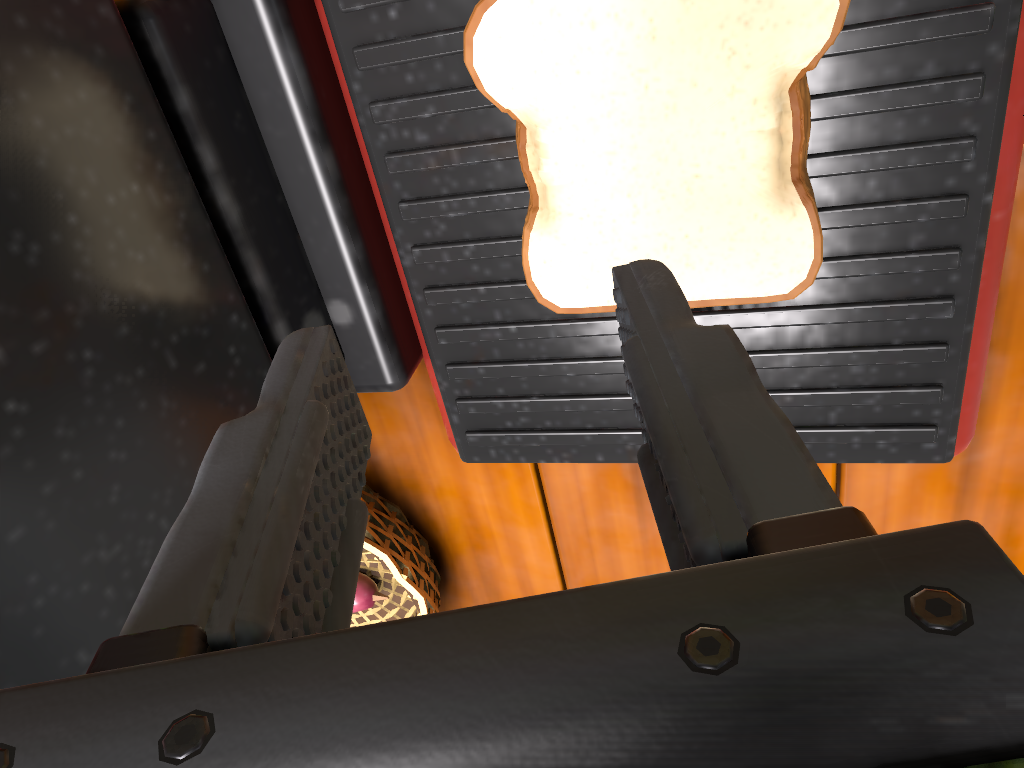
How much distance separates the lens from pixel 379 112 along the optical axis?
259 millimetres

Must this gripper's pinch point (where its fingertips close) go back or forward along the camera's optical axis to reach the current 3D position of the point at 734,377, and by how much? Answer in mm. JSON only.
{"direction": "back", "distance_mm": 48}

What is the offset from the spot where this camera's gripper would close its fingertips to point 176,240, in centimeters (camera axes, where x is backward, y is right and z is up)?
(-8.0, -9.8, 3.8)

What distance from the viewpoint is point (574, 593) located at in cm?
6.7

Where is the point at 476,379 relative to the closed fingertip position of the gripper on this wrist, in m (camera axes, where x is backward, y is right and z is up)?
(-0.167, -0.010, -0.004)

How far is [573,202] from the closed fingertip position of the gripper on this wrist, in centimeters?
11.2

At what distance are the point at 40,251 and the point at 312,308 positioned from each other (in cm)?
10.8

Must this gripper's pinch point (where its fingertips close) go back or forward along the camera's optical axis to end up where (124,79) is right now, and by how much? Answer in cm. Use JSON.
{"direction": "forward", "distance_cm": 6.0}

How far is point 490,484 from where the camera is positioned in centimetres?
43.3

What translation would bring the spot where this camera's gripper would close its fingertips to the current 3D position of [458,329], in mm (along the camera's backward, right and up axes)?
(-151, -16, 16)

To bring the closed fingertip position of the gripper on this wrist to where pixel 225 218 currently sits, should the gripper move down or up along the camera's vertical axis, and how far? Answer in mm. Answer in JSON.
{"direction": "up", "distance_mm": 50}

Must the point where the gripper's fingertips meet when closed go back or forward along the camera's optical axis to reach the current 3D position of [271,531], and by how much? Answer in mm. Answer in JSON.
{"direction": "back", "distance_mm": 54}

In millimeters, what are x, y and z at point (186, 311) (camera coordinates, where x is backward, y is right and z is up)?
(-238, -103, 23)

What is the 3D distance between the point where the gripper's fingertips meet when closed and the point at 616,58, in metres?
0.116

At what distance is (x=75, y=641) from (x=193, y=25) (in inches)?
7.37

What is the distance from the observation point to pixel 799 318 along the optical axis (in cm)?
26.7

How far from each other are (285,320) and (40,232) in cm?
9.5

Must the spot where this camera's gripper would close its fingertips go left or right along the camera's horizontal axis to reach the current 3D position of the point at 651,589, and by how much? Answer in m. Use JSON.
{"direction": "right", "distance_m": 0.018}

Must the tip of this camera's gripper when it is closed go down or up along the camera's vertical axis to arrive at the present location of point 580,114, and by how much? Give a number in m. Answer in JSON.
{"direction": "up", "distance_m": 0.077}

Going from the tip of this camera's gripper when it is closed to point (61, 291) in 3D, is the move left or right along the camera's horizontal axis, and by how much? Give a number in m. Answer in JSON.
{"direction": "left", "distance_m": 0.115}
